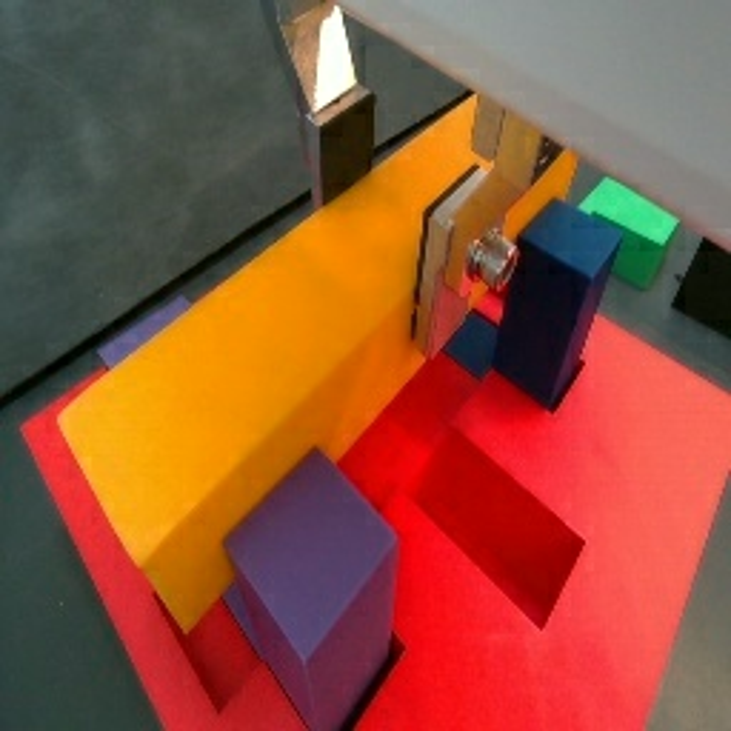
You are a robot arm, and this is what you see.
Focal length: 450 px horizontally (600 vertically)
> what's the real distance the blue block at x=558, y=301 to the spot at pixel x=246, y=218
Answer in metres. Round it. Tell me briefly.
About 0.26 m, straight-line.
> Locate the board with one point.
x=615, y=486
